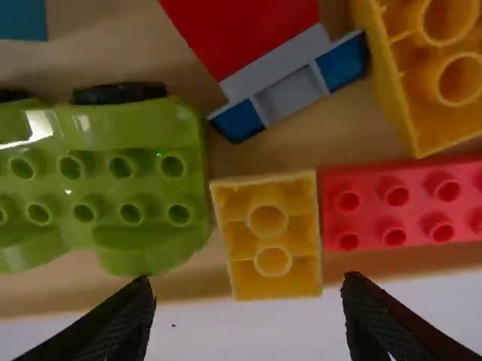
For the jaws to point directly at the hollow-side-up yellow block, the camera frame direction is up.
